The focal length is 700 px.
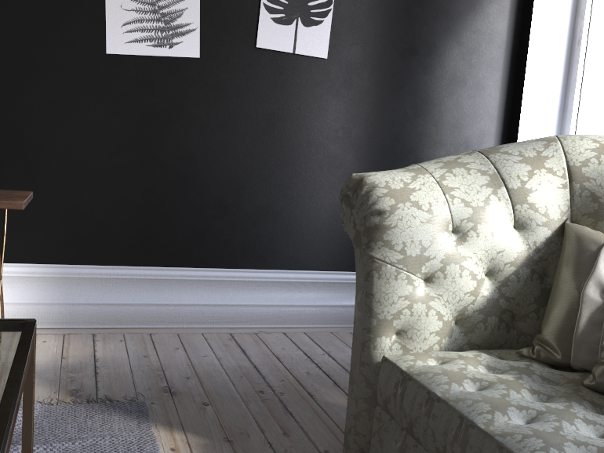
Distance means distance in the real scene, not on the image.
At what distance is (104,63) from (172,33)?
0.37m

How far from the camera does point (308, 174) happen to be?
3925 mm

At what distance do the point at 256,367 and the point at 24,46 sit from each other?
75.0 inches

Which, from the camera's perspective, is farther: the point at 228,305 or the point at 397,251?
the point at 228,305

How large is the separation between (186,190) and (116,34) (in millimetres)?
850

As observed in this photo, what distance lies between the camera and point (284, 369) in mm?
3180

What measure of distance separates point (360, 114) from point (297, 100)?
0.38 metres

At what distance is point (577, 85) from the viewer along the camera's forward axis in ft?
13.7

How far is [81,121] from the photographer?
354 cm

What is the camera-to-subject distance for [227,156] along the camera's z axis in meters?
3.78

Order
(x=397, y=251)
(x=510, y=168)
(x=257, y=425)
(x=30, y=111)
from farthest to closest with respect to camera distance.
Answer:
(x=30, y=111)
(x=257, y=425)
(x=510, y=168)
(x=397, y=251)

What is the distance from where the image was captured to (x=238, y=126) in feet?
12.4

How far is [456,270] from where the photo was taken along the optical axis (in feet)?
6.94

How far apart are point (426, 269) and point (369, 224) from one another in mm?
222

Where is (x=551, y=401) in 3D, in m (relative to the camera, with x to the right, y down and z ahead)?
(0.61, 0.43, 1.66)

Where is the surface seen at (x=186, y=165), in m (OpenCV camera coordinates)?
(-0.61, -0.32, 3.72)

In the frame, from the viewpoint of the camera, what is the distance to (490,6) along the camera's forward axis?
13.6 feet

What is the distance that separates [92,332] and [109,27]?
1.54 m

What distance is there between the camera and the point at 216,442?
2.33 m

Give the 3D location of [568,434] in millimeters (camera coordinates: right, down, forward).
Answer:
(557, 435, 1425)

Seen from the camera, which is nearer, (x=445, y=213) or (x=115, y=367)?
(x=445, y=213)

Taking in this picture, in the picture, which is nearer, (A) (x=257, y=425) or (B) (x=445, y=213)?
(B) (x=445, y=213)

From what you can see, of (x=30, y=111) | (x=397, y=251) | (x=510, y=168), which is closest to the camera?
(x=397, y=251)
